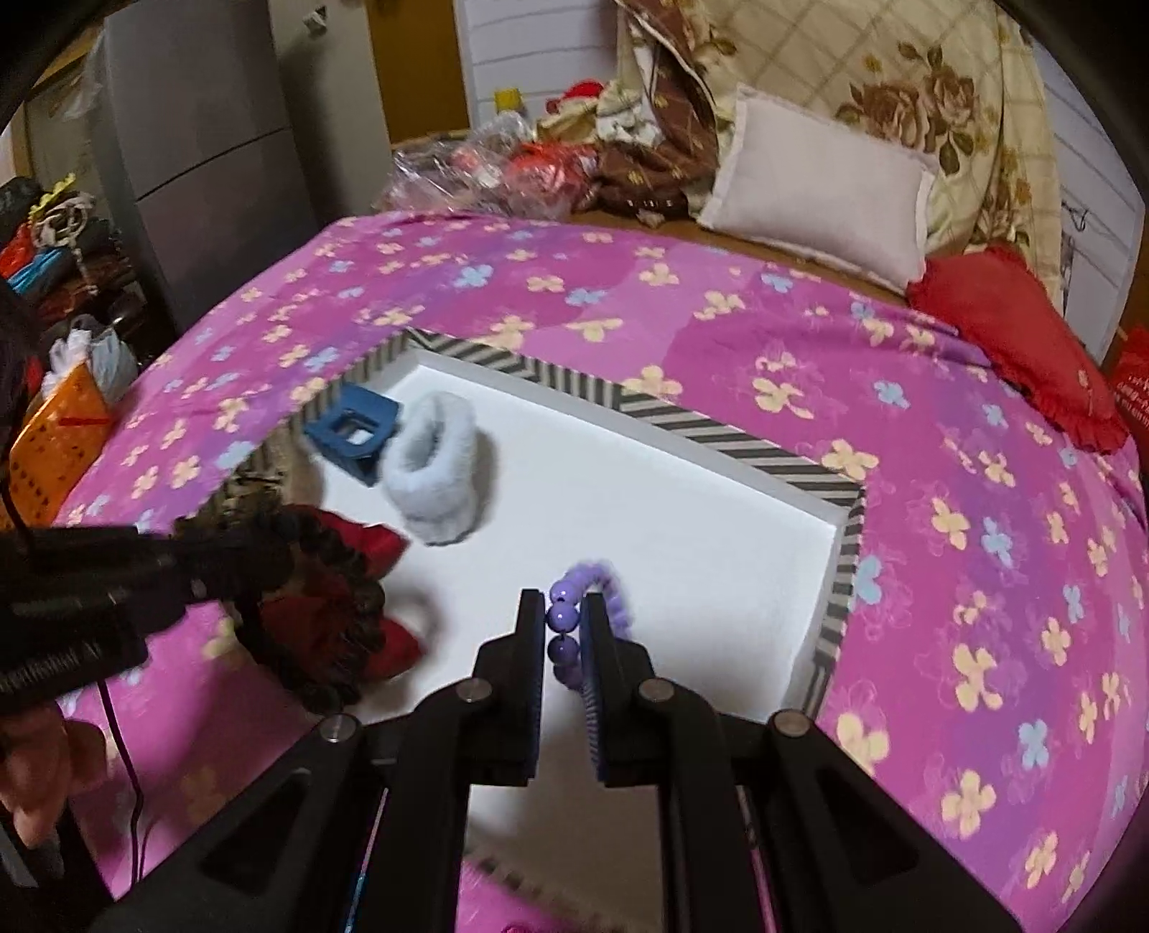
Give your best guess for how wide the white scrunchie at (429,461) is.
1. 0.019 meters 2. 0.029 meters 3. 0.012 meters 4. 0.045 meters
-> 4
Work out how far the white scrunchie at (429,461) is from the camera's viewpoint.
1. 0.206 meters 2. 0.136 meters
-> 1
